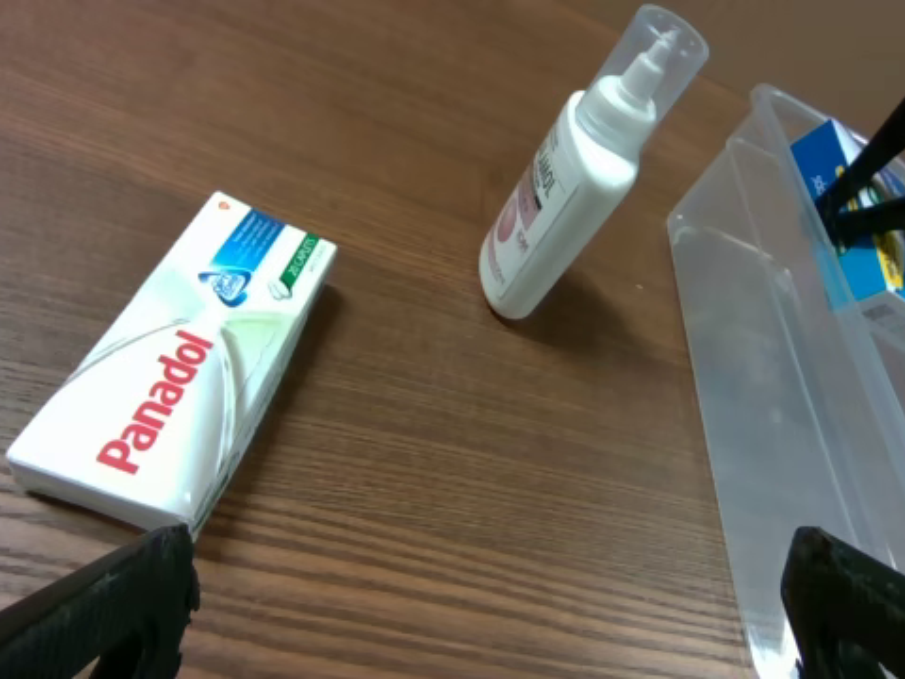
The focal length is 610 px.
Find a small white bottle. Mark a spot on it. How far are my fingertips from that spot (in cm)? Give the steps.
Where the fingertips would meet: pixel (488, 557), depth ≈ 9.5 cm
Small white bottle: pixel (577, 180), depth ≈ 23.3 cm
Forward = object depth - fingertip depth = 23.3 - 9.5 = 13.8 cm
Right of the fingertips ≈ 3.3 cm
Down from the fingertips ≈ -9.5 cm
Distance = sqrt(forward^2 + right^2 + down^2) = sqrt(13.8^2 + 3.3^2 + (-9.5)^2) = 17.1 cm
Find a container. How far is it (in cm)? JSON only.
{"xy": [838, 434], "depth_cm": 23.8}
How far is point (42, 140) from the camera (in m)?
0.24
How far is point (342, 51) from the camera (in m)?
0.37
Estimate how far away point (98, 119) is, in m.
0.26
